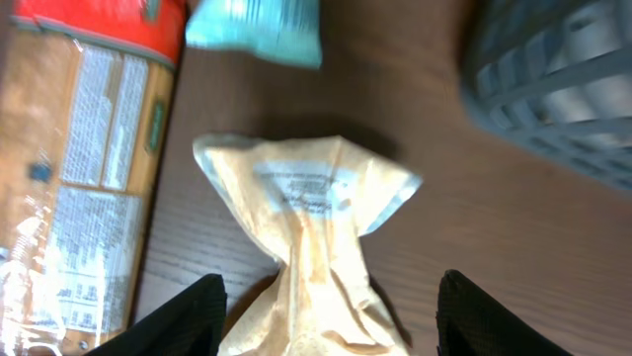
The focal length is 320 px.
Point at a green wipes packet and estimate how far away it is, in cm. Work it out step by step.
Position in the image: (269, 28)
Opposite edges: (186, 34), (318, 34)
Apparent size = 318 - 186 = 132 px
Physical size ≈ 8.3 cm
Distance from the camera = focal length × physical size / apparent size = 320 × 8.3 / 132 = 20.1 cm
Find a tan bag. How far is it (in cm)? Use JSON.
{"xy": [312, 192], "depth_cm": 19.1}
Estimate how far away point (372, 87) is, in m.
0.234
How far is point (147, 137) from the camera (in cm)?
18.8
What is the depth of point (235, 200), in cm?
19.7
